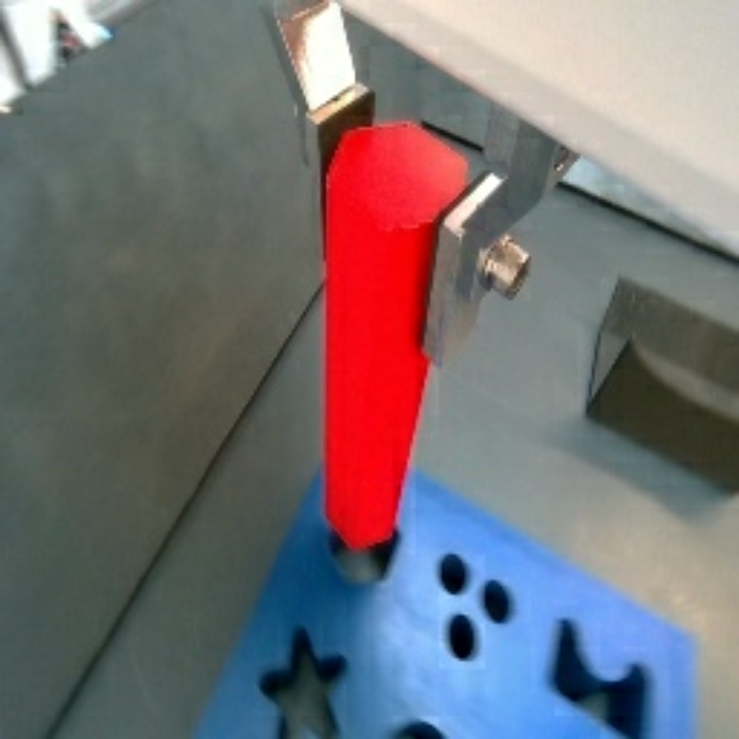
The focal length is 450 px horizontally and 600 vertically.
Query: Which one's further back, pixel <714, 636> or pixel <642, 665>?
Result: Pixel <714, 636>
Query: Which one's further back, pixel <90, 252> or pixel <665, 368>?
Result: Pixel <665, 368>
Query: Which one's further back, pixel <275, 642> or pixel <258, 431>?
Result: Pixel <258, 431>
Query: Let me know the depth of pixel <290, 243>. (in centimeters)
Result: 40.1 centimetres
